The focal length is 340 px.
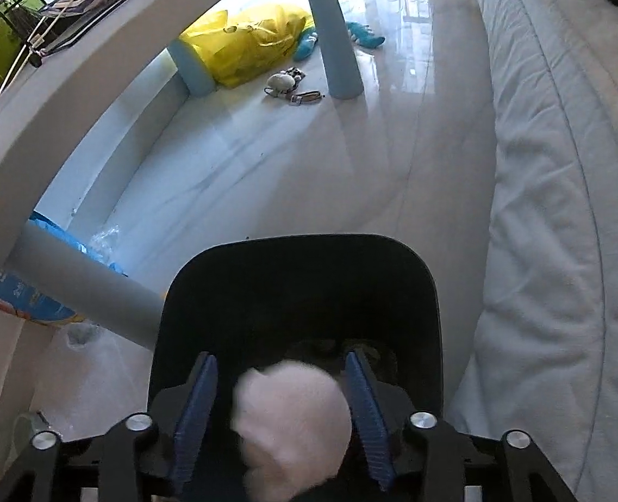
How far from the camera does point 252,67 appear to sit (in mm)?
848

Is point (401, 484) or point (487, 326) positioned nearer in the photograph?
point (401, 484)

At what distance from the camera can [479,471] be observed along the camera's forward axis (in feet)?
0.198

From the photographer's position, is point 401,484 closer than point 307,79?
Yes

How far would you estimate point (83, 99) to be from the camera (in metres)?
0.183

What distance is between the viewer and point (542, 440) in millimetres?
97

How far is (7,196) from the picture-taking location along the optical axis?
0.149 metres

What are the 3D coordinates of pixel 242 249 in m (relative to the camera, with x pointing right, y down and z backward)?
(-0.054, -0.002, -0.272)

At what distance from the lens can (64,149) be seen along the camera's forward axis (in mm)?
182

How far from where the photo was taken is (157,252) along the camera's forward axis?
663mm

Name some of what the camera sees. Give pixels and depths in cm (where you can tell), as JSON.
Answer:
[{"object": "yellow bag", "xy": [253, 40], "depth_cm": 79.2}, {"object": "dark teal trash bin", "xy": [423, 296], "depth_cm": 23.6}, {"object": "white wad", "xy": [292, 425]}]

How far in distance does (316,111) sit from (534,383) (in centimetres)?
74.0

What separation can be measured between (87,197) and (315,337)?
0.658 metres

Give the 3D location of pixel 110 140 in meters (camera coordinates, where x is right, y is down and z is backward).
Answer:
(-0.515, -0.302, -0.733)

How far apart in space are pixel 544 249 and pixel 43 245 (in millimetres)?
341

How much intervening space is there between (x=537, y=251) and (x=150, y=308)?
0.342 m

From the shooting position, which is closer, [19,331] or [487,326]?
[487,326]

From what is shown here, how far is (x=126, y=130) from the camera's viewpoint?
768mm
